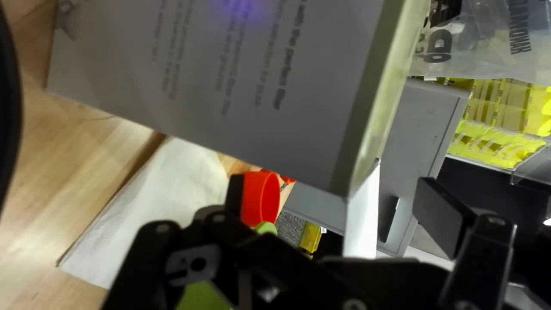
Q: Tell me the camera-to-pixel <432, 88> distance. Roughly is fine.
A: 1.5 m.
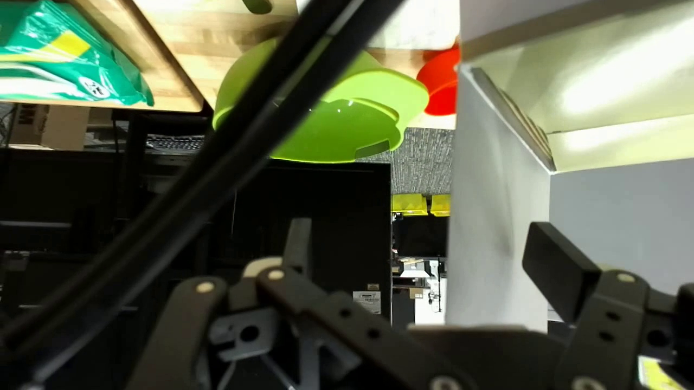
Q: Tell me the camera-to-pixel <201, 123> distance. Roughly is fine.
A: 1.5 m.
